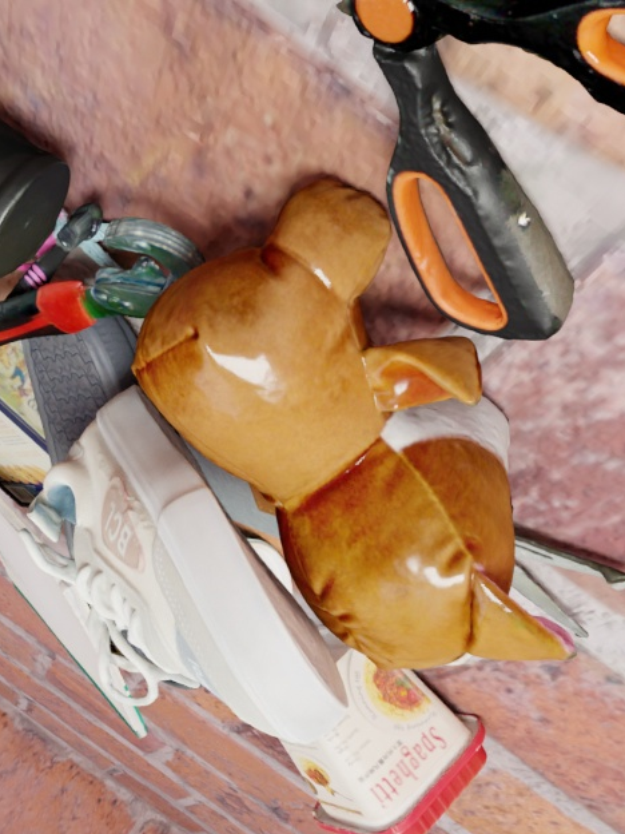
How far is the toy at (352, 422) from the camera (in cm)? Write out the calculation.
Edge pixels: (232, 252), (541, 660)
Actual span across the view ≈ 20.3 cm
Span in pixels = √((541 - 232)² + (660 - 252)²) = 512 px
Focal length ≈ 1230 px
Depth = focal length · actual span / span in pixels = 1230 · 20.3 / 512 = 48.8 cm
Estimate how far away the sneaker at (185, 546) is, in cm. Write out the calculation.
Edge pixels: (79, 437), (309, 744)
Actual span across the view ≈ 16.3 cm
Span in pixels = √((309 - 79)² + (744 - 437)²) = 384 px
Depth = focal length · actual span / span in pixels = 1230 · 16.3 / 384 = 52.2 cm
